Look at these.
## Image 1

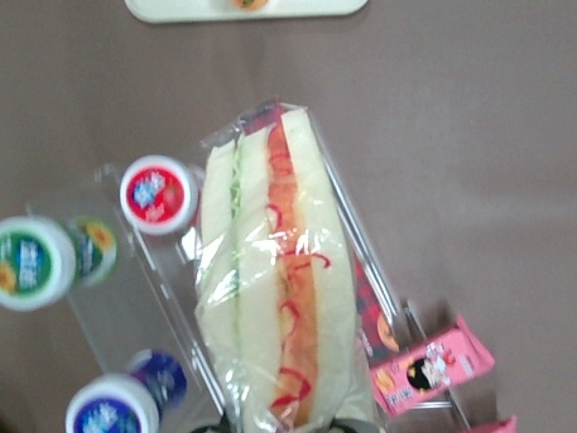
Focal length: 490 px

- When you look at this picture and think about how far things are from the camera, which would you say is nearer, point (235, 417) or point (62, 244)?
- Point (235, 417)
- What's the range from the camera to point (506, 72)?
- 50.2 centimeters
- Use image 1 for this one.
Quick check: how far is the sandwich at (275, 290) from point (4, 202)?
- 53.2 centimeters
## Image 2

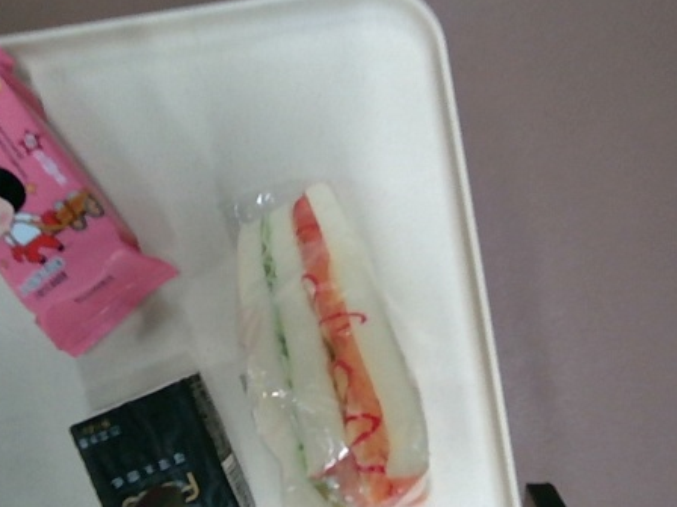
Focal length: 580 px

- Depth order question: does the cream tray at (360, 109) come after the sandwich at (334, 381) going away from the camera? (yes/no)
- Yes
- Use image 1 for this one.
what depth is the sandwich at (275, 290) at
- 13.5 centimeters
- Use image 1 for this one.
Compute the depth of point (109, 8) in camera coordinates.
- 54.4 centimeters
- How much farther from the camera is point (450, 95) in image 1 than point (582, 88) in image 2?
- 23.9 centimeters
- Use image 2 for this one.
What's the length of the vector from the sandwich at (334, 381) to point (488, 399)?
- 8.9 centimeters
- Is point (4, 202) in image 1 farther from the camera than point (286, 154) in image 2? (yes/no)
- Yes
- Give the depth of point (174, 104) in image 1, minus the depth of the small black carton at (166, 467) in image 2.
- 30.0 centimeters
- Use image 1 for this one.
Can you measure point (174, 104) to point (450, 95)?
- 29.6 centimeters
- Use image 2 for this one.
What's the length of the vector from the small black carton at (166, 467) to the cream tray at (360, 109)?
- 17.7 centimeters
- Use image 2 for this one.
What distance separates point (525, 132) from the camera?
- 27.0 centimeters
